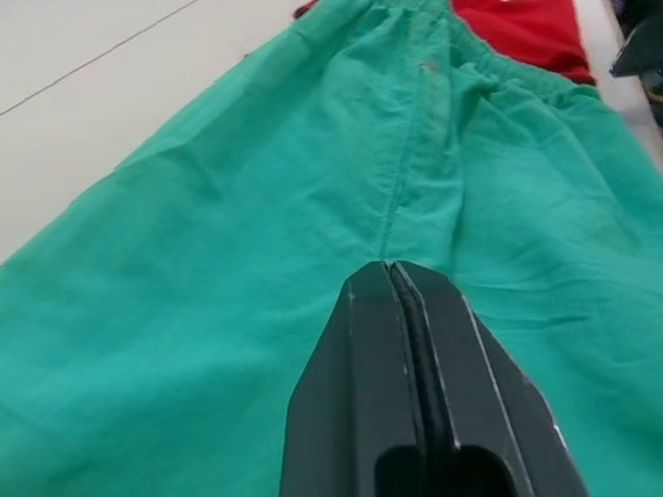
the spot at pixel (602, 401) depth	139 mm
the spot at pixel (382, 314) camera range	72 mm
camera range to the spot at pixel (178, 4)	542 mm
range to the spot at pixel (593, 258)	177 mm
